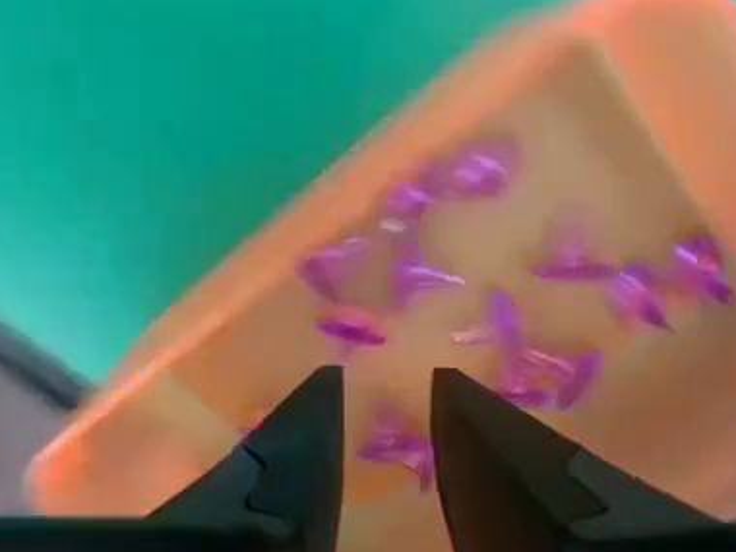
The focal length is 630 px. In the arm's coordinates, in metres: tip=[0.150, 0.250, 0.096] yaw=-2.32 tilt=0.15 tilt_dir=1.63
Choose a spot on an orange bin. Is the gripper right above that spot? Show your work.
Orange bin: pixel (616, 148)
Going straight down, the gripper lands at: (395, 219)
Offset right in the image ≈ 0.060 m
Offset up in the image ≈ 0.023 m
Image right, in the arm's axes = (cos(yaw), sin(yaw)) = (cos(-2.32), sin(-2.32)) = (-0.681, -0.732)
Image up, in the arm's axes = (-sin(yaw), cos(yaw)) = (0.732, -0.681)
Move = offset right × image right + offset up × image up = 0.060 × (-0.681, -0.732) + 0.023 × (0.732, -0.681) = (-0.024, -0.060) m
New position = tip + move = (0.150, 0.250) + (-0.024, -0.060) = (0.126, 0.190) m
Length of the move = √((-0.024)² + (-0.060)²) = 0.065 m
Lined up (within 0.02 m)? 0.065 ≥ 0.02, so no
